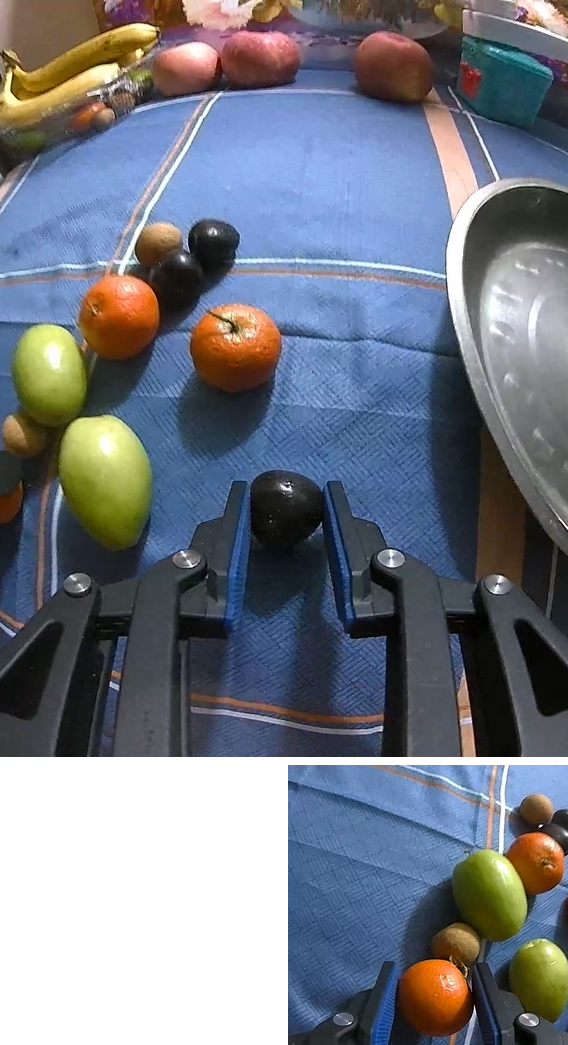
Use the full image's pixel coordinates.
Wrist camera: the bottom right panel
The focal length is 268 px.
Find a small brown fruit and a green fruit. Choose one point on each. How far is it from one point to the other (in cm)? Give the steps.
Small brown fruit: at (455, 943), depth ~ 13.2 cm
Green fruit: at (539, 979), depth ~ 13.3 cm
Gap across the image ~ 5.2 cm
Depth gap = 13.3 - 13.2 = 0.1 cm
Distance = sqrt(gap across the image**2 + depth gap**2) = sqrt(5.2**2 + 0.1**2) = 5.2 cm
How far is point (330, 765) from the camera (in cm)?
15.4
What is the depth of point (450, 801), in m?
0.173
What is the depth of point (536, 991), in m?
0.133
